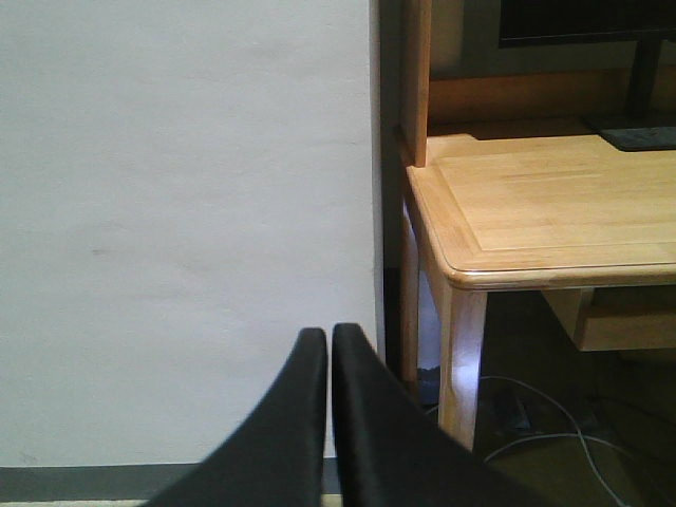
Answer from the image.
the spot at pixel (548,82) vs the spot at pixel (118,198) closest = the spot at pixel (118,198)
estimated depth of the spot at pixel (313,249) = 84.6 cm
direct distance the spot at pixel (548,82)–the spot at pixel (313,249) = 52.1 cm
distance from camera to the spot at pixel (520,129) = 91.1 cm
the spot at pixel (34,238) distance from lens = 84.1 cm
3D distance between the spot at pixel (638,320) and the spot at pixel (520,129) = 44.3 cm
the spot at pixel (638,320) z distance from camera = 55.9 cm
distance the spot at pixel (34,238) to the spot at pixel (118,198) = 16.4 cm
